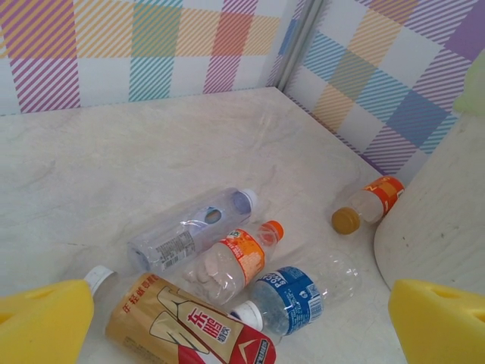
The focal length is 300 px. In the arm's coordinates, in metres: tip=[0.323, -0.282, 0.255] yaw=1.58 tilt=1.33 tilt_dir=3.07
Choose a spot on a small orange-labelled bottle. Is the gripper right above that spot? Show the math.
Small orange-labelled bottle: pixel (367, 206)
Spot straight below the gripper: below the picture
Error right in the picture ≈ 0.278 m
Error up in the picture ≈ 0.292 m
Picture right, in the arm's axes = (cos(yaw), sin(yaw)) = (cos(1.58), sin(1.58)) = (-0.009, 1.000)
Picture up, in the arm's axes = (-sin(yaw), cos(yaw)) = (-1.000, -0.009)
Move = error right * picture right + error up * picture up = 0.278 * (-0.009, 1.000) + 0.292 * (-1.000, -0.009) = (-0.295, 0.275) m
Goal = tip + move = (0.323, -0.282) + (-0.295, 0.275) = (0.028, -0.007) m
Distance to move = sqrt((-0.295)^2 + 0.275^2) = 0.403 m
Lined up (within 0.02 m)? 0.403 >= 0.02, so no
